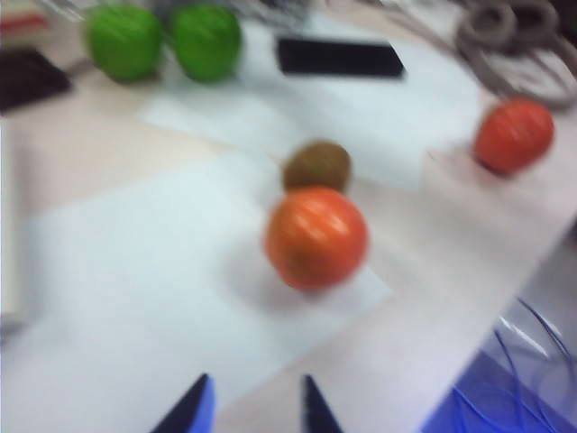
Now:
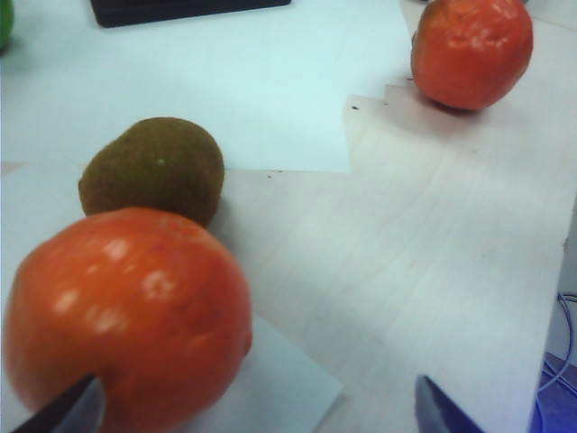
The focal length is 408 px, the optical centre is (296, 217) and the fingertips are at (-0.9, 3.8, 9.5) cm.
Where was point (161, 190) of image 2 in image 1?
[326, 179]
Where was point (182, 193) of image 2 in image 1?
[335, 183]
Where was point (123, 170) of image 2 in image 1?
[310, 166]
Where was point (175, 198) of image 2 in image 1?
[332, 184]
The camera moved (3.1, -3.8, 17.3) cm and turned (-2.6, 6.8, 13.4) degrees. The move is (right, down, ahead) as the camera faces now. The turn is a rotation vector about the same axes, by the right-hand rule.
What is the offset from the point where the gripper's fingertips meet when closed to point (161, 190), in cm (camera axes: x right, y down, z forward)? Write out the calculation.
In image 1: (326, 179)
Lens distortion: small
Without the rotation = (326, 179) rotated by (2.6, -6.8, -13.4) degrees = (266, 160)
Disparity in x = 266 - 161 = 105 px
Pixels from centre = 266 - 296 = -30 px
Depth = (focal length * move right - pixels from centre * move ahead) / disparity = (408 * 3.1 - (-30) * 17.3) / 105 = (1264.8 - (-519)) / 105 = 1783.8 / 105 = 17.0 cm
Right of the camera = (x - centre x) * depth / focal length = (161 - 296) * 17.0 / 408 = -5.6 cm
Down from the camera = (y - centre y) * depth / focal length = (190 - 217) * 17.0 / 408 = -1.1 cm
Offset = (right, down, depth) - fingertips = (-5.6, -1.1, 17.0) - (-0.9, 3.8, 9.5) = (-4.7, -4.9, 7.5) cm
Would closing now pinch that exact spot? no
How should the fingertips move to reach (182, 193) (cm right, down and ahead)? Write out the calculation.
In image 1: (335, 183)
Lens distortion: small
Without the rotation = (335, 183) rotated by (2.6, -6.8, -13.4) degrees = (276, 162)
Disparity in x = 276 - 182 = 94 px
Pixels from centre = 276 - 296 = -20 px
Depth = (focal length * move right - pixels from centre * move ahead) / disparity = (408 * 3.1 - (-20) * 17.3) / 94 = (1264.8 - (-346)) / 94 = 1610.8 / 94 = 17.1 cm
Right of the camera = (x - centre x) * depth / focal length = (182 - 296) * 17.1 / 408 = -4.8 cm
Down from the camera = (y - centre y) * depth / focal length = (193 - 217) * 17.1 / 408 = -1.0 cm
Offset = (right, down, depth) - fingertips = (-4.8, -1.0, 17.1) - (-0.9, 3.8, 9.5) = (-3.9, -4.8, 7.6) cm
Would closing now pinch that exact spot? no
